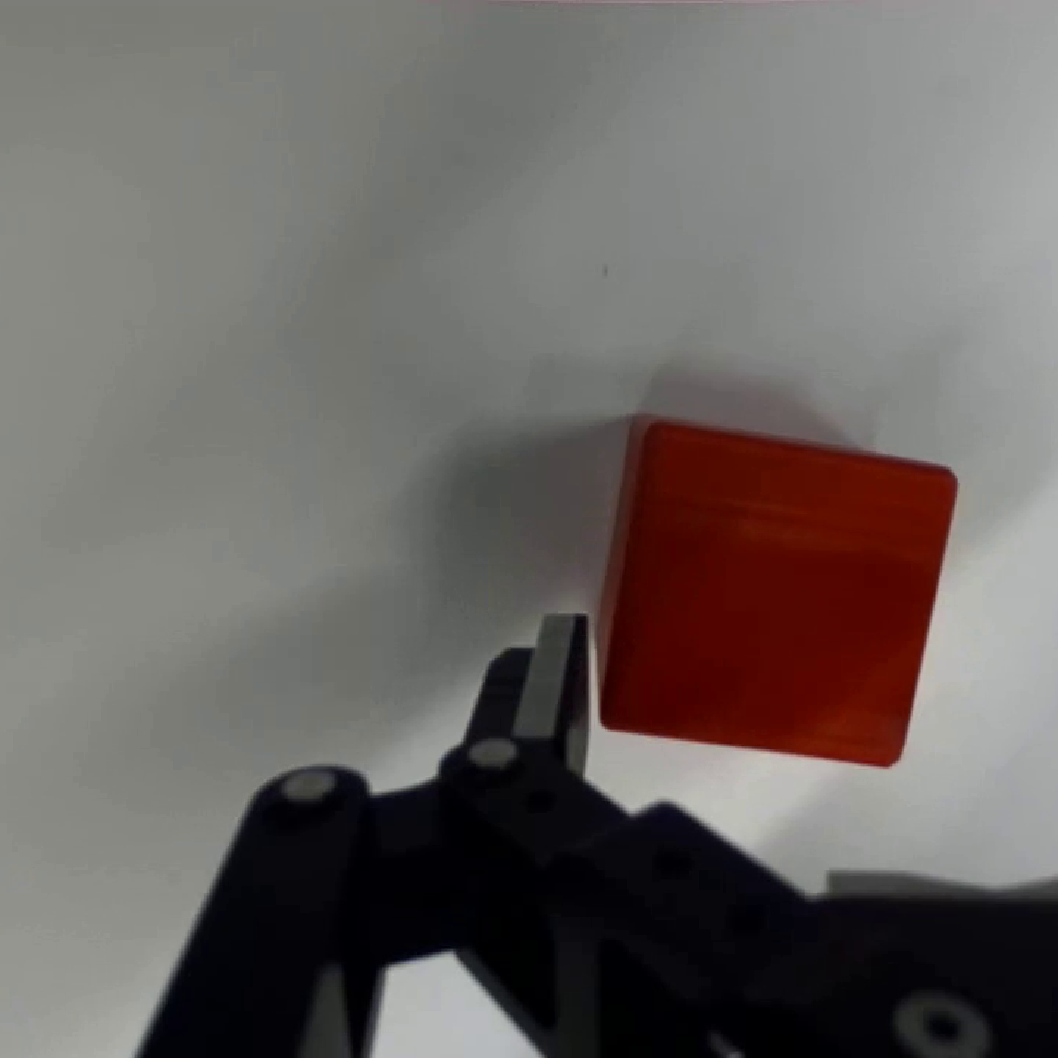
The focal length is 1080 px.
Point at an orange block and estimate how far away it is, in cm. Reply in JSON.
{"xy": [776, 545], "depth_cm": 17.6}
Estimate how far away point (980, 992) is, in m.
0.082
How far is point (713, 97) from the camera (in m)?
0.204
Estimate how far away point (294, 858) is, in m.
0.101
